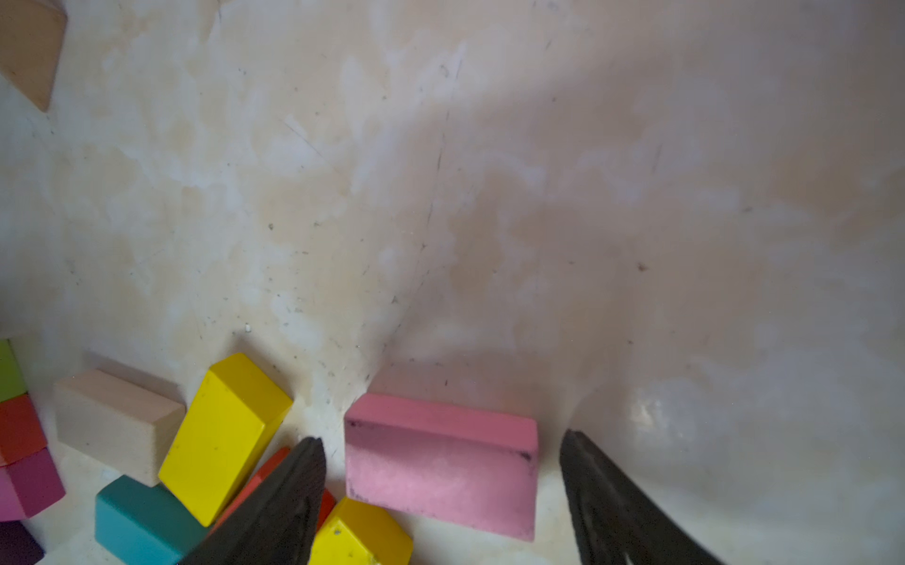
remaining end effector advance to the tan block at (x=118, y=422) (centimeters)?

3.1 cm ahead.

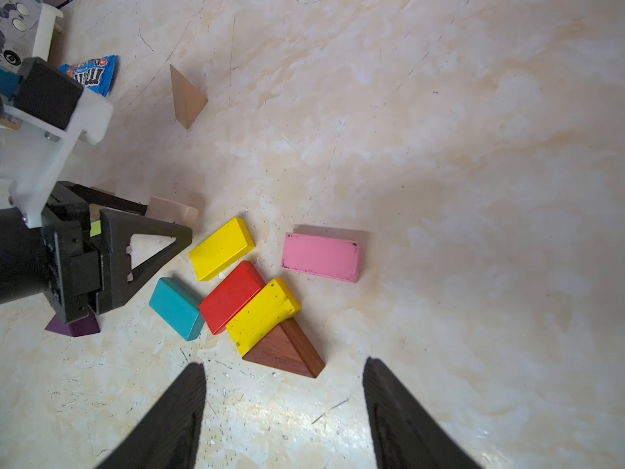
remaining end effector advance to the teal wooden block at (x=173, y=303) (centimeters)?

13.4 cm ahead.

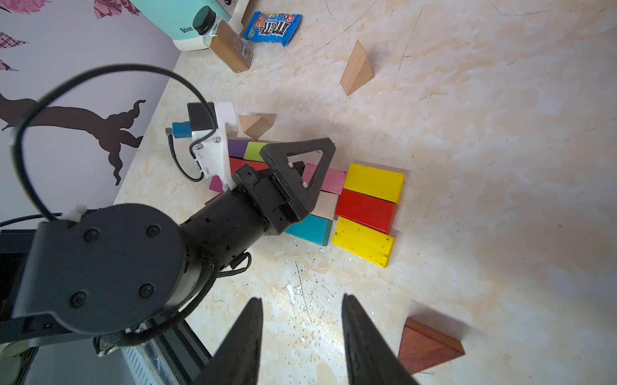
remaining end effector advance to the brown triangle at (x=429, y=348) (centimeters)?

3.9 cm ahead.

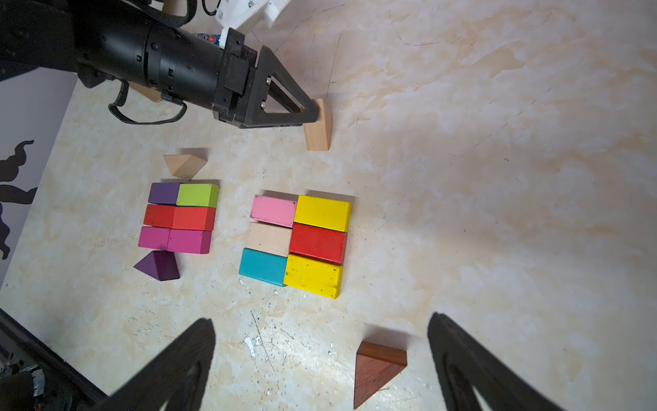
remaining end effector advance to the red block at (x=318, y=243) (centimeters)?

14.2 cm ahead.

